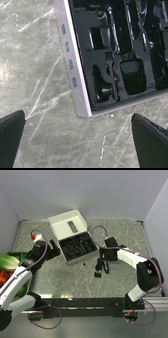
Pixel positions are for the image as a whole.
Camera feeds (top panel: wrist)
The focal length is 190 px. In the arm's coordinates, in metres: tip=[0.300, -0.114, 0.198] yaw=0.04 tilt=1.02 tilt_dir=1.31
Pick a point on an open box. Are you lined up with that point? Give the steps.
Open box: at (71, 73)
Going straight down, the gripper lands at: (35, 111)
Offset right in the picture ≈ 0.054 m
Offset up in the picture ≈ 0.064 m
Picture right, in the arm's axes = (cos(yaw), sin(yaw)) = (cos(0.04), sin(0.04)) = (0.999, 0.040)
Picture up, in the arm's axes = (-sin(yaw), cos(yaw)) = (-0.040, 0.999)
Move = offset right × picture right + offset up × picture up = 0.054 × (0.999, 0.040) + 0.064 × (-0.040, 0.999) = (0.051, 0.066) m
New position = tip + move = (0.300, -0.114) + (0.051, 0.066) = (0.351, -0.048) m
Length of the move = √(0.051² + 0.066²) = 0.083 m
Lined up (within 0.02 m)? 0.083 ≥ 0.02, so no
